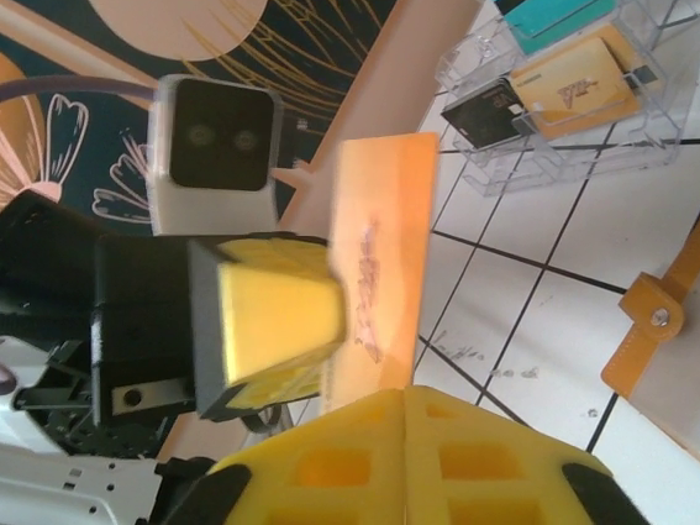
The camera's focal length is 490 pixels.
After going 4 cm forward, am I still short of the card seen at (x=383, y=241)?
no
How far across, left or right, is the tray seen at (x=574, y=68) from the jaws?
right by 4.5 in
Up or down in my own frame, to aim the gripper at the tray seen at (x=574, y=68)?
up
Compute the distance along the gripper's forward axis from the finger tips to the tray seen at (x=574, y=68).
10.3 in
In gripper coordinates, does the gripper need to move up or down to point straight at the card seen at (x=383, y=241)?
up
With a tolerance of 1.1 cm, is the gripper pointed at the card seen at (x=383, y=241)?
no
